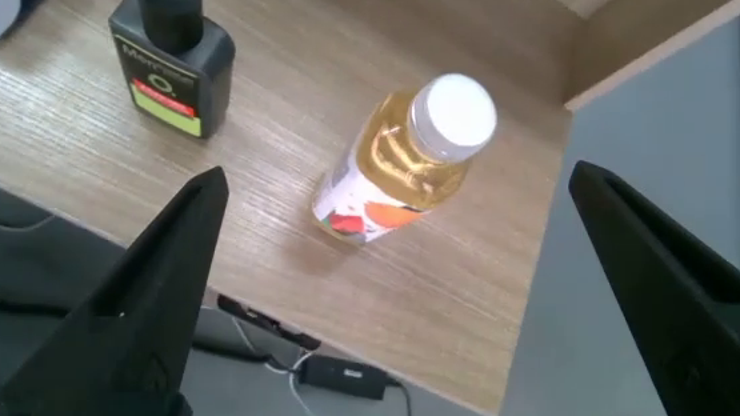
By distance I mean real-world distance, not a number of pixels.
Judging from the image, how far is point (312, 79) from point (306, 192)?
The distance from point (312, 79) to point (306, 192) is 106 mm.
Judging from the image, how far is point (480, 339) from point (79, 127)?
The distance from point (480, 339) to point (79, 127) is 362 mm.
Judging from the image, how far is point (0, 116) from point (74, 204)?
The distance from point (0, 116) to point (74, 204) is 79 mm.
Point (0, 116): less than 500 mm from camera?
Yes.
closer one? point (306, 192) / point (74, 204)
Out of point (306, 192) and point (74, 204), closest to the camera is point (74, 204).
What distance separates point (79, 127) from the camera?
In this image, the depth of point (79, 127) is roughly 311 mm.
